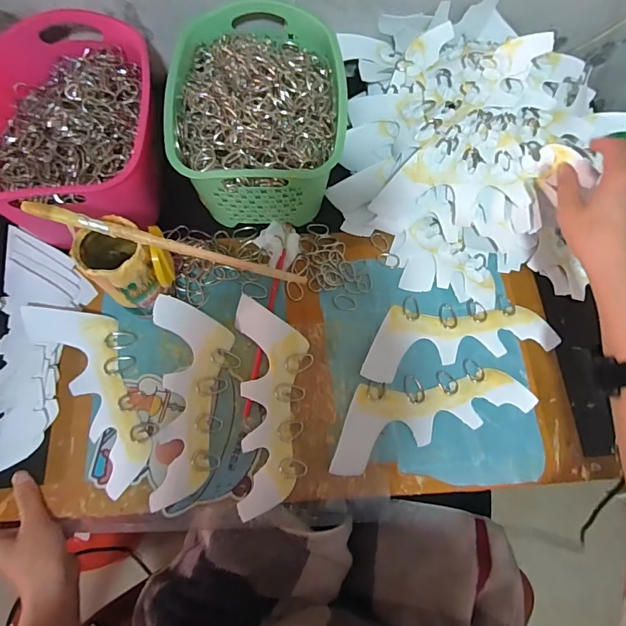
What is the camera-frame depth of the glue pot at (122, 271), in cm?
45.9
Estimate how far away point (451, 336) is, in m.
0.494
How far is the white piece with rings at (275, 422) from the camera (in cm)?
46.7
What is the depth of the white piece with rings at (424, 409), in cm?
46.8
